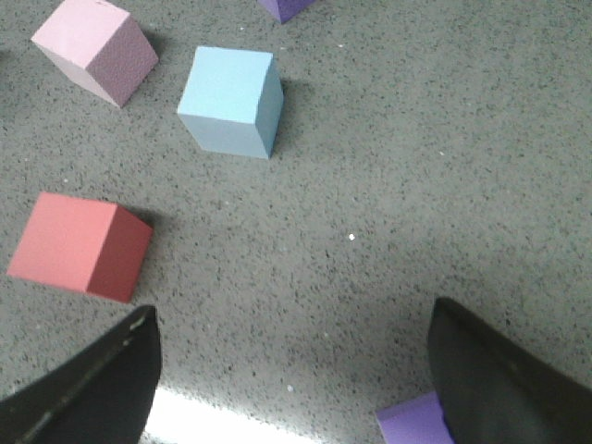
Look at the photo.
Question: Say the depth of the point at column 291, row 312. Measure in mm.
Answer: 336 millimetres from the camera.

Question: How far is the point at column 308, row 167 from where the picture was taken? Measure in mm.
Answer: Looks like 372 millimetres.

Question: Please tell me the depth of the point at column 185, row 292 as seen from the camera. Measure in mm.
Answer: It's roughly 350 millimetres from the lens.

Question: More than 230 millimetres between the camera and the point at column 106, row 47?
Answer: yes

